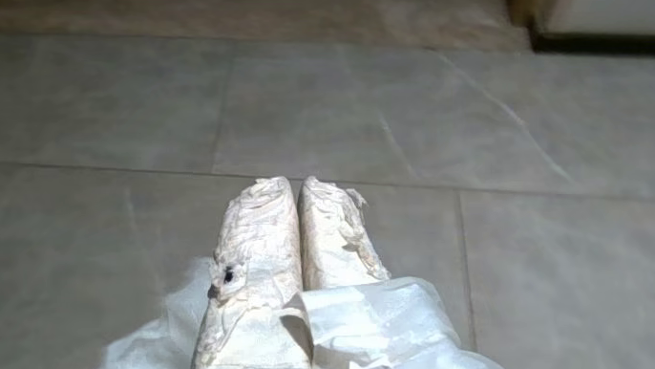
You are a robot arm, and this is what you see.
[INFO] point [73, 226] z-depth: 93cm.
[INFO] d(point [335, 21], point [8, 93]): 66cm.
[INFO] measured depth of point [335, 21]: 131cm.
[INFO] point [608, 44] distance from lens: 126cm.
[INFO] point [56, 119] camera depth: 108cm.
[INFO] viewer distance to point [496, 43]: 128cm.
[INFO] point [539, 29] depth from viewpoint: 125cm.
